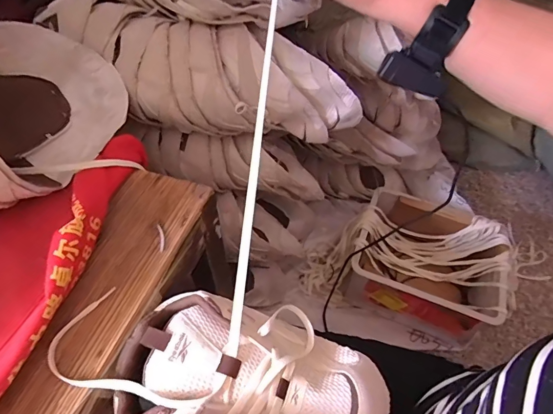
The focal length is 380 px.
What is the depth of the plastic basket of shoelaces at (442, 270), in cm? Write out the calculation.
Endpoints: (353, 243), (513, 300)
Actual size ≈ 37.9 cm
Size in the image = √((513 − 353)² + (300 − 243)²) = 170 px
Distance = focal length × actual size / size in the image = 380 × 37.9 / 170 = 84.7 cm
